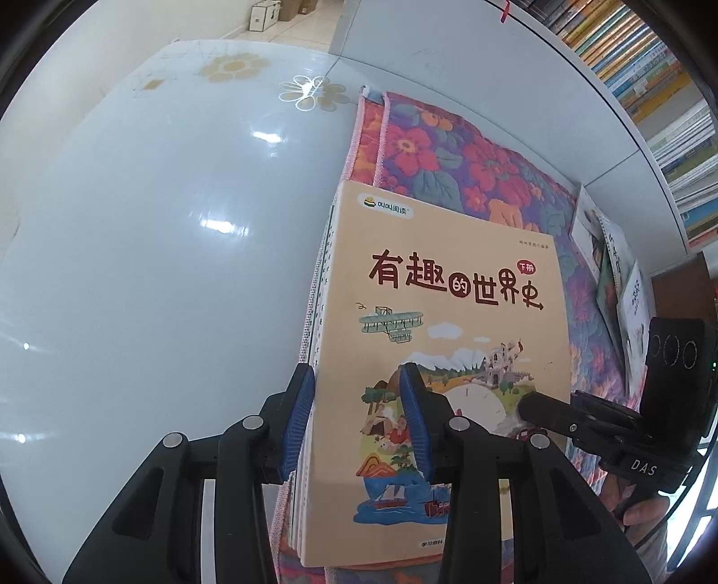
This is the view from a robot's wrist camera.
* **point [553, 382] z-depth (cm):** 14.8
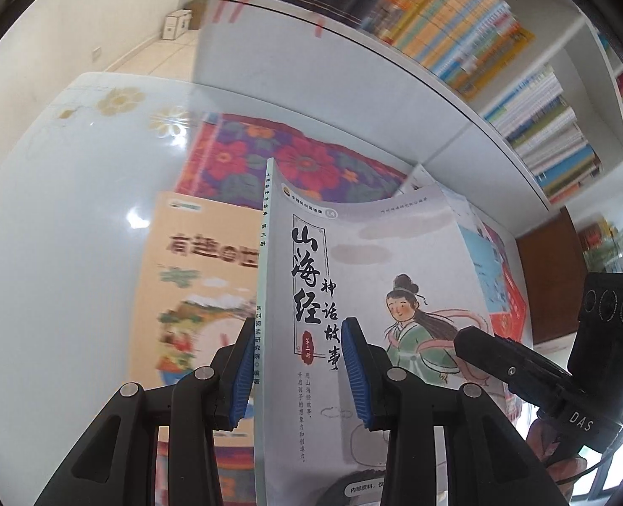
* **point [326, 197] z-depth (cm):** 33.7
